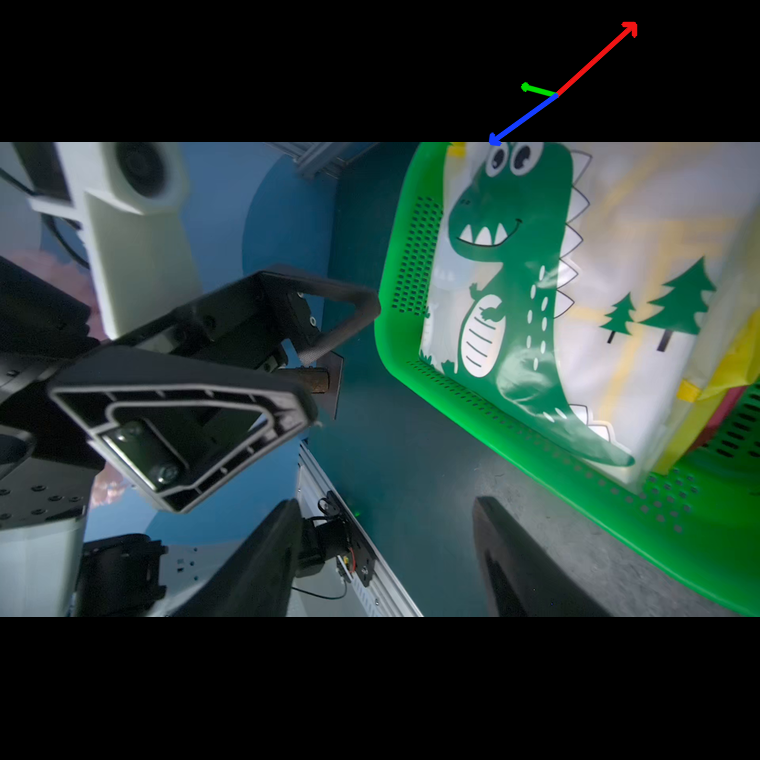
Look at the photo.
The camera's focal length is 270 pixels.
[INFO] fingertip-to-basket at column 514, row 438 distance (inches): 6.3
